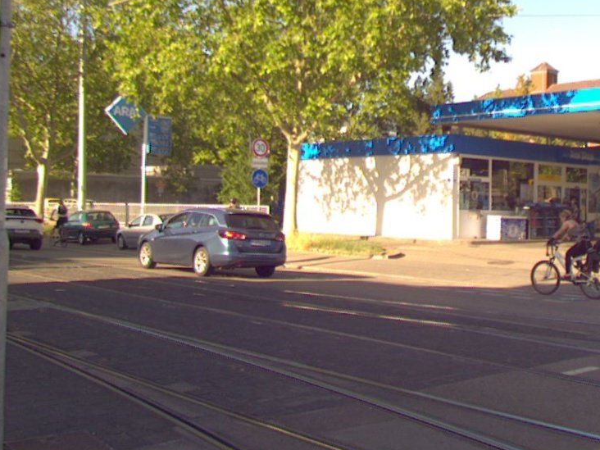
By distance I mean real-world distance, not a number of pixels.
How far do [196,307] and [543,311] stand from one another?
17.3ft

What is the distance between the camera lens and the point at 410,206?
3137 centimetres

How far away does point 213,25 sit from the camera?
2795 cm

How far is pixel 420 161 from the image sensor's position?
102 feet

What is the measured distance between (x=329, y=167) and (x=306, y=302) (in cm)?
2244

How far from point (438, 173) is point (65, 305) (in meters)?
19.7

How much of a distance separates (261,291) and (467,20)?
1205 cm

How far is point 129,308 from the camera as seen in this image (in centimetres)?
1204

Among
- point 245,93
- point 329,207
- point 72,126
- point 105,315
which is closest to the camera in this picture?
point 105,315

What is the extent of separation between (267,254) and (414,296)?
337 centimetres

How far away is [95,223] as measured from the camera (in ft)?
118

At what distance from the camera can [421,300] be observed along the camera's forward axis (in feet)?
45.5

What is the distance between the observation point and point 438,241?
29507 mm

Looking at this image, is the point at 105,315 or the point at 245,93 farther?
the point at 245,93

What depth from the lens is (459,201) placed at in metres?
30.0

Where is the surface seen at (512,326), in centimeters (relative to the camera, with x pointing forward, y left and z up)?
(1047, -278, -128)

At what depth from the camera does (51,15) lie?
37.4 metres

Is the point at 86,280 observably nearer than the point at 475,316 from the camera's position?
No

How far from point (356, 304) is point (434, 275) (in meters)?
8.31

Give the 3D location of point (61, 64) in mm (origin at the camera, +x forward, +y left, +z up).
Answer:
(48176, 13527, 9004)

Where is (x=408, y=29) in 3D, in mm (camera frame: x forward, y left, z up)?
(22599, -3068, 5335)

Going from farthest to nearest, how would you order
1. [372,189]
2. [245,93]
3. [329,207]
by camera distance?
[329,207] → [372,189] → [245,93]
